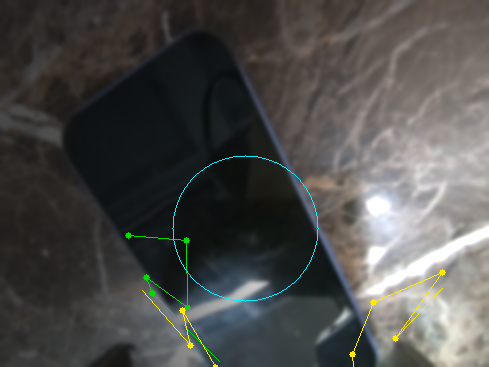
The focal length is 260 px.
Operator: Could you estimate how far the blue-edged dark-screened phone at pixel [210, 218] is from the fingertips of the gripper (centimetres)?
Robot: 5.1 cm
